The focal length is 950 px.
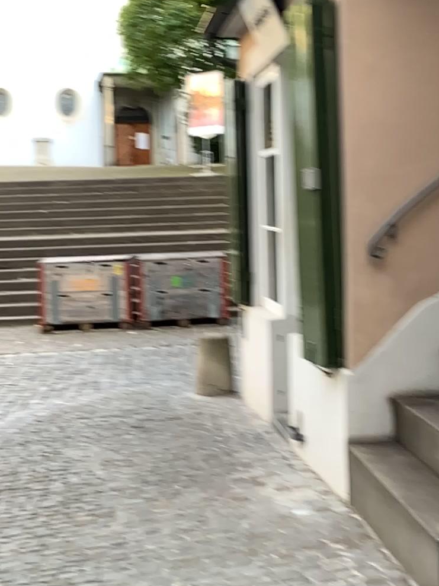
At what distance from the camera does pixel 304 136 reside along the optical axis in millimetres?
4328

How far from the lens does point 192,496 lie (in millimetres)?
4574

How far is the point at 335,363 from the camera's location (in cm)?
422

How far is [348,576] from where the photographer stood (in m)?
3.42

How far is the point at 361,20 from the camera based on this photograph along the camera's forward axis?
4.11m

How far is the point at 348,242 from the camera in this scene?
13.7 ft
